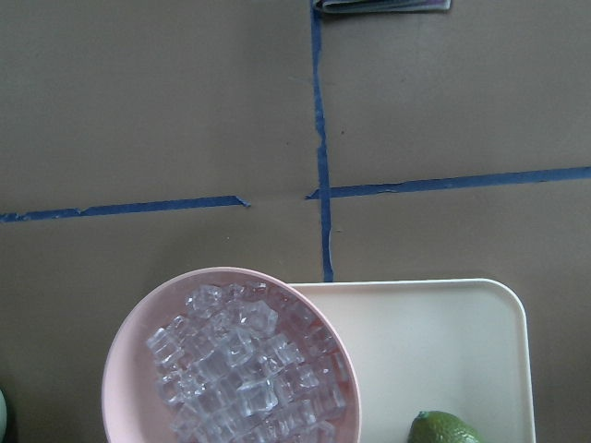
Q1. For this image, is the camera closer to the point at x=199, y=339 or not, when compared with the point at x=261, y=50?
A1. Yes

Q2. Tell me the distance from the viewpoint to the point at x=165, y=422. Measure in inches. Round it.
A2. About 15 inches

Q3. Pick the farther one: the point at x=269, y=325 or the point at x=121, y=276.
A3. The point at x=121, y=276

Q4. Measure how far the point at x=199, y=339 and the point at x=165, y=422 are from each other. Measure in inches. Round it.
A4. About 3 inches

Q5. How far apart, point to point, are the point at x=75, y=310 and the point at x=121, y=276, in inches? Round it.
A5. About 3 inches

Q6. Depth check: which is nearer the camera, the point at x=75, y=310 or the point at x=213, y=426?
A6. The point at x=213, y=426

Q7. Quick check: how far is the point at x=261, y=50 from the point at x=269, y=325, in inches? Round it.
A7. About 11 inches

